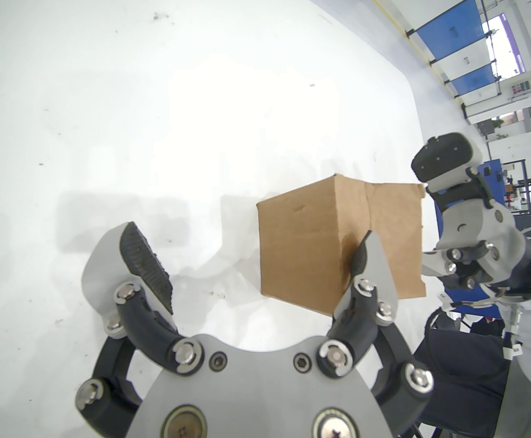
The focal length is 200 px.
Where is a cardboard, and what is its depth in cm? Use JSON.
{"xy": [312, 228], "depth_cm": 12.4}
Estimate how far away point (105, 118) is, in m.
0.12
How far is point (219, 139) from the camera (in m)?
0.16
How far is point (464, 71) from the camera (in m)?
3.62
